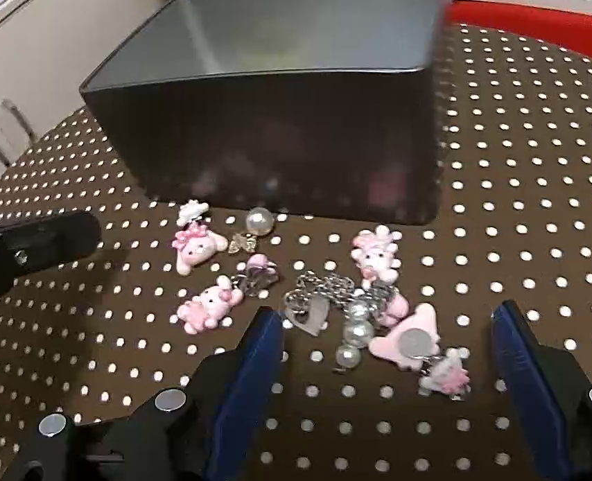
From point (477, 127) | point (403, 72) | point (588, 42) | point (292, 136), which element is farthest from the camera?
point (588, 42)

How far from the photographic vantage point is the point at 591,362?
4.30 inches

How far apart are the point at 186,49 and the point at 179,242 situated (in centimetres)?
8.0

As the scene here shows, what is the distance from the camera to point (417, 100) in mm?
113

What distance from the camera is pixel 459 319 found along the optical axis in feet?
0.44

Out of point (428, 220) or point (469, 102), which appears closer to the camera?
point (428, 220)

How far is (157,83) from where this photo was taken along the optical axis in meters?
0.14

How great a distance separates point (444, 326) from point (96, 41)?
87.4cm

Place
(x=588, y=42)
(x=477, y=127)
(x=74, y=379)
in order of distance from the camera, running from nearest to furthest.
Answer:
(x=74, y=379) → (x=477, y=127) → (x=588, y=42)

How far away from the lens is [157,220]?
199mm

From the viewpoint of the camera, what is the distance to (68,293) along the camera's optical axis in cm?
18.8

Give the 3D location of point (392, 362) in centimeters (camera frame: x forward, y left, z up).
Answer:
(12.8, -2.9, -3.8)

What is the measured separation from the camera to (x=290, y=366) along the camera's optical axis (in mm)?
141

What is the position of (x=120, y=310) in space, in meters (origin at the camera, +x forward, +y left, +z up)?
(0.174, 0.077, -0.031)

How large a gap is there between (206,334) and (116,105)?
94 mm

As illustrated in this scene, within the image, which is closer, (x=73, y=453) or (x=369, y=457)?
(x=73, y=453)

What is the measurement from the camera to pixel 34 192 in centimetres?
25.1

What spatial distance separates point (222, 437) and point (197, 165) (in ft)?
0.39

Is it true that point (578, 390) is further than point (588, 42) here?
No

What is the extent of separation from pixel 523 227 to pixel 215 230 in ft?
0.42

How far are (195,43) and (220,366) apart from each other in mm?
121

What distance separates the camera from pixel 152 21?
0.19 m

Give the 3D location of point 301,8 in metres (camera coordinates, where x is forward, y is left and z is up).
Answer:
(0.147, 0.001, 0.088)
